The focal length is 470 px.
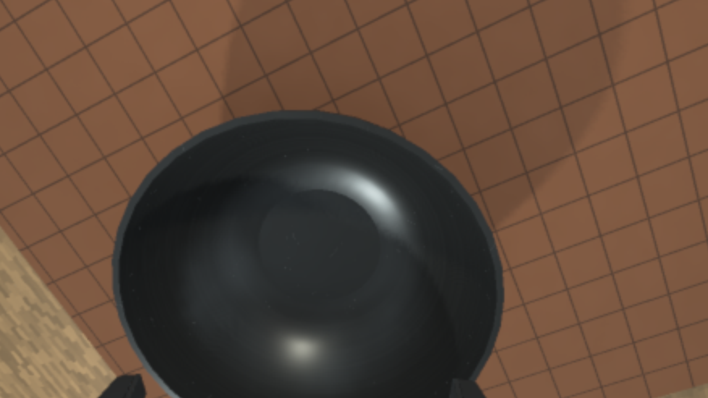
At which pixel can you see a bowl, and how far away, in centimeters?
(307,280), 26.6 centimeters

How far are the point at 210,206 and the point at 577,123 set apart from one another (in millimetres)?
186

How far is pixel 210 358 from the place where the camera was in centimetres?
24.5

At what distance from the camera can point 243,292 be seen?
264 mm

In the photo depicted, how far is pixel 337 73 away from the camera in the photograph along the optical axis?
9.16 inches

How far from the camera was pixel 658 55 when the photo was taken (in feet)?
0.738

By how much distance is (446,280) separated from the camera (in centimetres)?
23.8

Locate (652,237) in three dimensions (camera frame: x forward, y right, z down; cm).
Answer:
(25.4, 15.8, 2.1)

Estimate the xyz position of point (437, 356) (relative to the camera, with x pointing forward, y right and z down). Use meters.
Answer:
(0.236, 0.042, 0.080)

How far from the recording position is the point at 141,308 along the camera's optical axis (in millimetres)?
218

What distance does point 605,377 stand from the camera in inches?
11.23

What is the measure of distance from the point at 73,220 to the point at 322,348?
0.158 metres

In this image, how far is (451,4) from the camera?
22.1cm
